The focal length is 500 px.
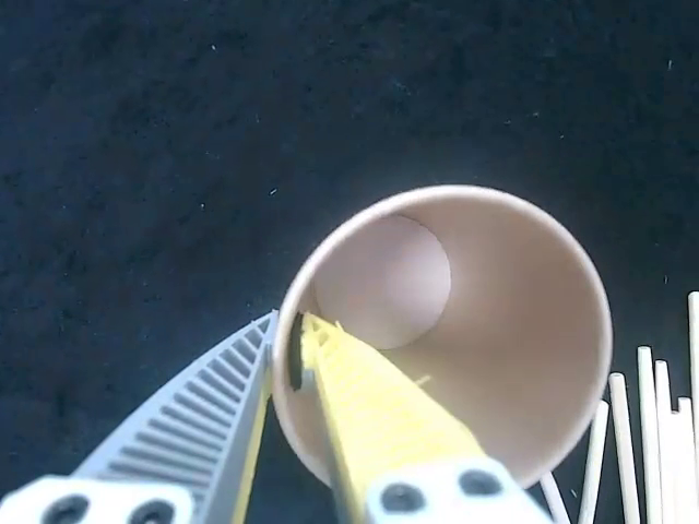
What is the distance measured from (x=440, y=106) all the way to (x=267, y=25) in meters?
0.07

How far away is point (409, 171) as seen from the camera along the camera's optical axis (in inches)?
7.26

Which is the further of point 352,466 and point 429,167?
point 429,167

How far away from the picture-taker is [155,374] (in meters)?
0.18

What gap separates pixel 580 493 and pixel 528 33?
7.18 inches

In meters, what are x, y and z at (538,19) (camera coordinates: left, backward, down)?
(-0.074, -0.183, -0.086)

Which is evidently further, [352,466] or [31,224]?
[31,224]

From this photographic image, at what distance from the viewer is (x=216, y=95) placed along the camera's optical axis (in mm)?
178

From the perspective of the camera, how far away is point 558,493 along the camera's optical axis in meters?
0.20

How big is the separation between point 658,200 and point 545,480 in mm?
120

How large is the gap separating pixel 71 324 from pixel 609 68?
221 mm

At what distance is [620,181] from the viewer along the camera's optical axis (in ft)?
0.63

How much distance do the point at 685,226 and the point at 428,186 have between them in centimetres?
10.4

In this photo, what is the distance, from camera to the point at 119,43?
0.573 feet

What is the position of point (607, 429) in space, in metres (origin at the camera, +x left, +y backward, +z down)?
(-0.110, -0.202, 0.071)

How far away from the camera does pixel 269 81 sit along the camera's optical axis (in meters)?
0.18

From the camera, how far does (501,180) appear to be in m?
0.19

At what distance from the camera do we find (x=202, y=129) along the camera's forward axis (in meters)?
0.18

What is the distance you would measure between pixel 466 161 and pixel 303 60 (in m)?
0.07

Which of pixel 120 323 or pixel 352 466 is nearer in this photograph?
pixel 352 466

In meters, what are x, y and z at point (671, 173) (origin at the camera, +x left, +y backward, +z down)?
(-0.130, -0.194, -0.032)
